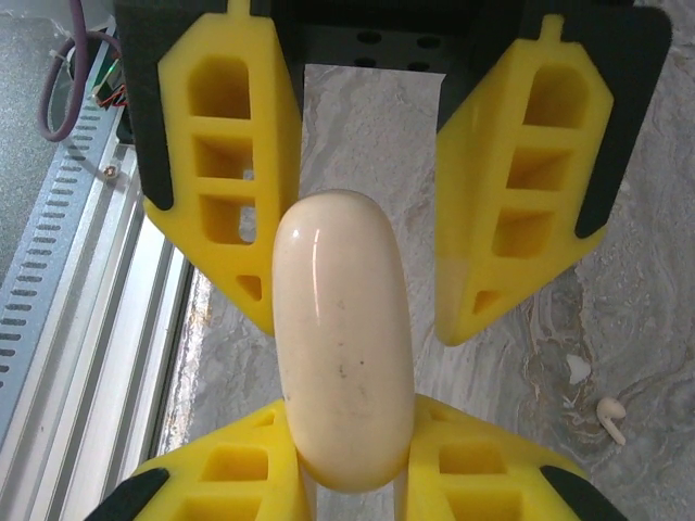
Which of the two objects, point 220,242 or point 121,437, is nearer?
point 220,242

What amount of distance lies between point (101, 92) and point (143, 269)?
16.0cm

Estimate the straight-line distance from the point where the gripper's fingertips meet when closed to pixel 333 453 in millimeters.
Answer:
30

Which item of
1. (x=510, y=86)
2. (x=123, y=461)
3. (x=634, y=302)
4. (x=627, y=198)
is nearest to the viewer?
(x=510, y=86)

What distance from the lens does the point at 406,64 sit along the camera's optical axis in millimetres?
109

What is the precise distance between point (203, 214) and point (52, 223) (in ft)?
1.079

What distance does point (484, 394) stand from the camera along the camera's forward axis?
0.301m

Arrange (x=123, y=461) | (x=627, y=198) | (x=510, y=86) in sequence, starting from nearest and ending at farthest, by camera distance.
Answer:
(x=510, y=86), (x=123, y=461), (x=627, y=198)

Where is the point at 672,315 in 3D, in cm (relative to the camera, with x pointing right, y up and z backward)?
(25.6, -4.3, -33.2)

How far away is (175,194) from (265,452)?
4.8cm

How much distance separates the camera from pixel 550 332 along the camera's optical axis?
1.053 feet

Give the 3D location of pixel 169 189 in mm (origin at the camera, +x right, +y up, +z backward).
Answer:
(-33, 13, -77)

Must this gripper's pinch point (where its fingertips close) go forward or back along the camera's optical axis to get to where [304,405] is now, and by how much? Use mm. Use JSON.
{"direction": "back", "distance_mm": 28}

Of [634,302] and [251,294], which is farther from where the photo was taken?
[634,302]

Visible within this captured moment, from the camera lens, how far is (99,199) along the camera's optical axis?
0.344 m

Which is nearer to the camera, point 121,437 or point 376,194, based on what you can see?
point 121,437

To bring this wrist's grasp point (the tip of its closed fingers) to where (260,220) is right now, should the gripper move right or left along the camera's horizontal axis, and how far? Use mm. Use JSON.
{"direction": "left", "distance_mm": 18}

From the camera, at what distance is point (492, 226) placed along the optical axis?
0.080 metres

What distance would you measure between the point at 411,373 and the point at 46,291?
338 mm

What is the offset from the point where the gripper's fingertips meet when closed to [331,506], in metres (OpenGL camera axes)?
(-0.012, -0.121, -0.175)

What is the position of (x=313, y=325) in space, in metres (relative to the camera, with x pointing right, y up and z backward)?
(-0.005, -0.010, -0.063)

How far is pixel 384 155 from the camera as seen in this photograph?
37.6 centimetres

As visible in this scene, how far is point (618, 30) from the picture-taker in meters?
0.068

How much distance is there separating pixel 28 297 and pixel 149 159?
312 mm

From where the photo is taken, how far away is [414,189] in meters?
0.364

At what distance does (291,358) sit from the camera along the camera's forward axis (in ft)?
0.215

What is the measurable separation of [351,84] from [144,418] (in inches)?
13.12
